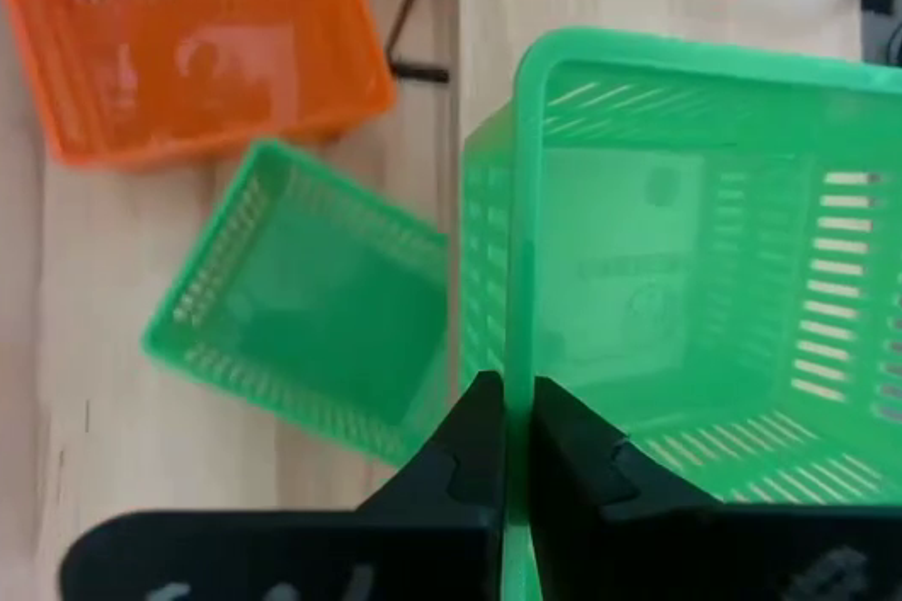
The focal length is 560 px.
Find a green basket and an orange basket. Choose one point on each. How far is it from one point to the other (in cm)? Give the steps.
Green basket: at (300, 320), depth: about 30.7 cm
Orange basket: at (179, 72), depth: about 29.5 cm
Offset across the image: about 14.7 cm
Depth offset = 30.7 - 29.5 = 1.2 cm
Straight-line distance = sqrt(offset across the image^2 + depth offset^2) = sqrt(14.7^2 + 1.2^2) = 14.7 cm
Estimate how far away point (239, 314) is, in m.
0.297
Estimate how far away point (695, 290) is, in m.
0.187
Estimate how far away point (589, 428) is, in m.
0.080
